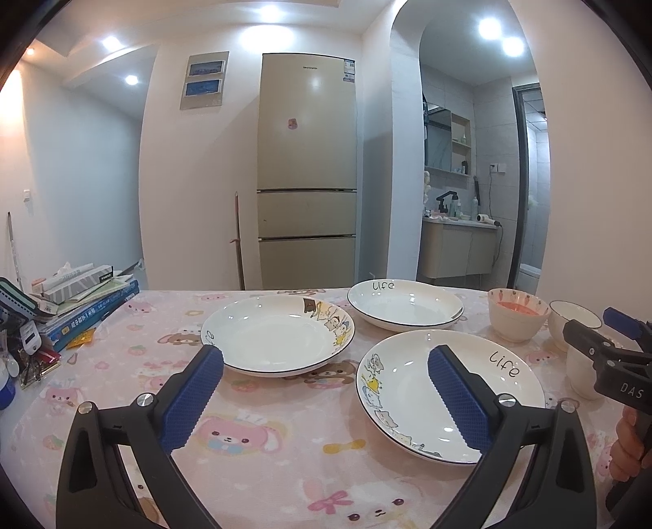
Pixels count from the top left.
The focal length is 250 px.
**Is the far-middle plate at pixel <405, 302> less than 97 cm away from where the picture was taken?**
Yes.

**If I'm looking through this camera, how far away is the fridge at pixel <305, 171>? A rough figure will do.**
Around 117 cm.

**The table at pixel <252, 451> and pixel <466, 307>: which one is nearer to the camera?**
The table at pixel <252, 451>.

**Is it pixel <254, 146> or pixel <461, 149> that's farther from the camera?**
Pixel <461, 149>.

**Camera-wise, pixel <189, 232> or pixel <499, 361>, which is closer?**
Pixel <499, 361>.

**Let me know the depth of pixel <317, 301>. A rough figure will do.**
Around 40 cm.

